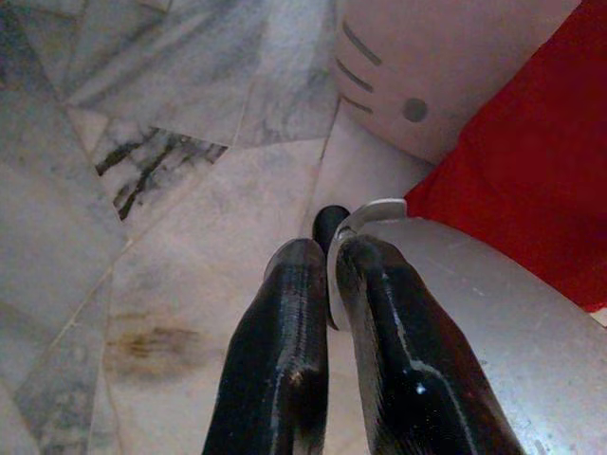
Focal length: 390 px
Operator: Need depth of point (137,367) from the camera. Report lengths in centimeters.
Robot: 62.5
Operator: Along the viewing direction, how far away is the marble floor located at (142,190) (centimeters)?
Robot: 62.4
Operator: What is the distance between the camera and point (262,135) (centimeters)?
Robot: 61.8
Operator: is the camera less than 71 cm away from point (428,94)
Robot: Yes.
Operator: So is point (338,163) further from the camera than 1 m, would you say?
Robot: No.
